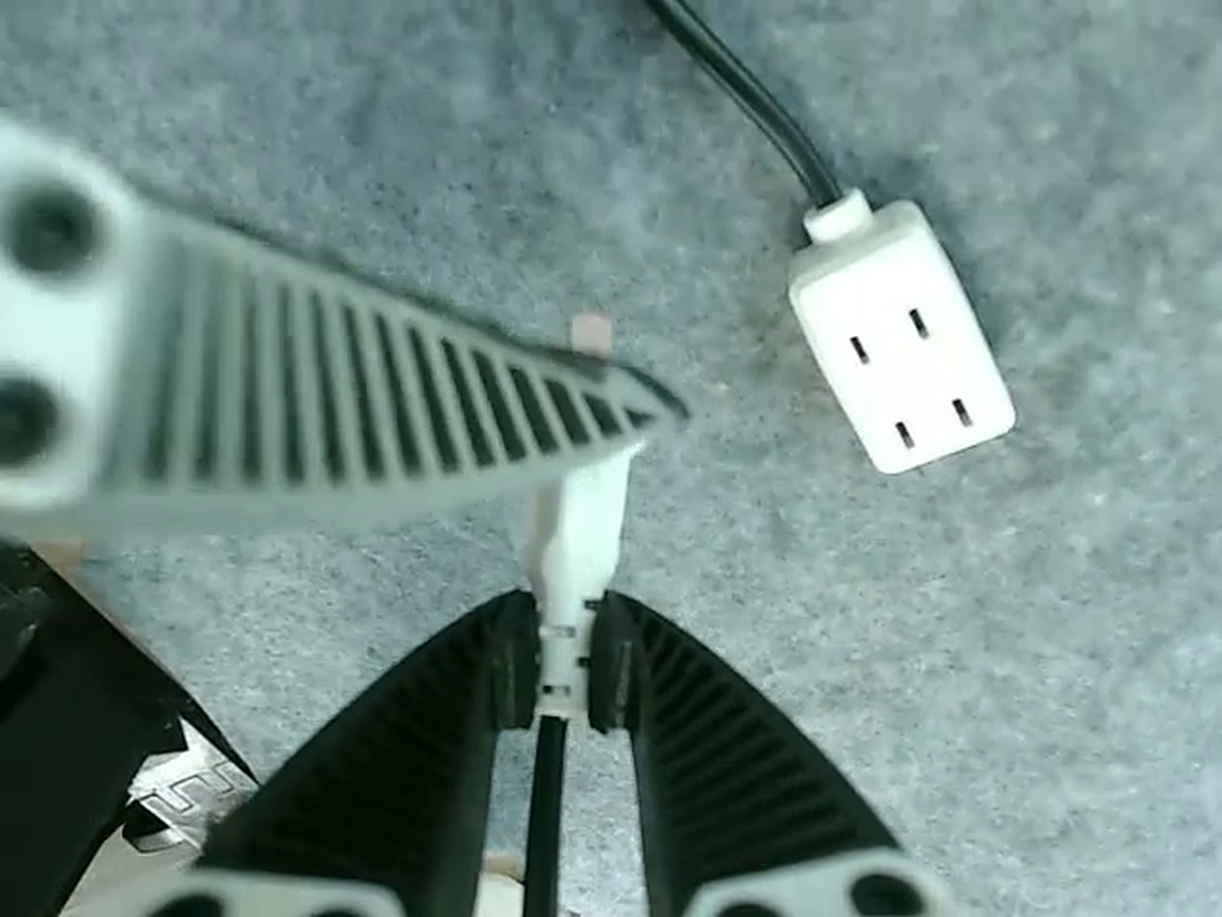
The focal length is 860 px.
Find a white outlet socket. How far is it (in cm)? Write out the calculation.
Position in the image: (902, 363)
Opposite edges: (836, 205), (946, 453)
Size in the image = √((946 − 836)² + (453 − 205)²) = 271 px
Real size ≈ 5.5 cm
Depth = focal length × real size / size in the image = 860 × 5.5 / 271 = 17.5 cm
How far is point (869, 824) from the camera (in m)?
0.084
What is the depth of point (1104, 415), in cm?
19.5
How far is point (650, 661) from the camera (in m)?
0.114
